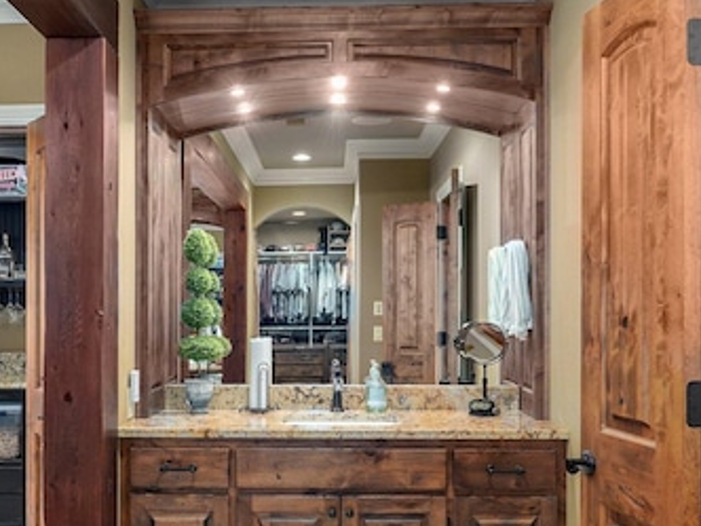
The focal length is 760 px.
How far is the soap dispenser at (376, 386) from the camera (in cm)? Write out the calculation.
Edges: (375, 360), (376, 412)
Physical size ≈ 23.1 cm
Size in the image = √((376 − 375)² + (412 − 360)²) = 52 px
Depth = focal length × physical size / size in the image = 760 × 23.1 / 52 = 337.6 cm
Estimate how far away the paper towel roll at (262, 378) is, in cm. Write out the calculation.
Edges: (260, 336), (260, 411)
Physical size ≈ 33.2 cm
Size in the image = 411 − 336 = 75 px
Depth = focal length × physical size / size in the image = 760 × 33.2 / 75 = 336.4 cm
